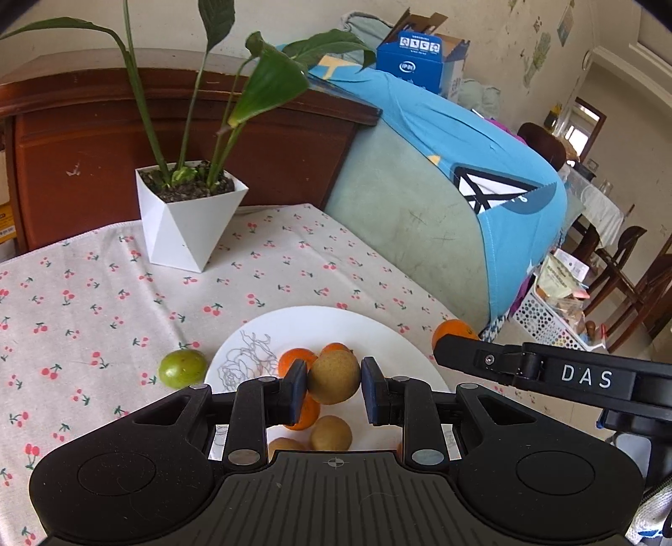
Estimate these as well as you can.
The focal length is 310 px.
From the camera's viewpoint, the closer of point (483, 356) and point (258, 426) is point (258, 426).
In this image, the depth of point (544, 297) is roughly 1.03 meters.
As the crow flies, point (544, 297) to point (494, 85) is 1.10 meters.
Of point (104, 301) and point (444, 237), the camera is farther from point (444, 237).
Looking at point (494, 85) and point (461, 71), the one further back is point (494, 85).
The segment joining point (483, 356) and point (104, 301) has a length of 0.28 meters.
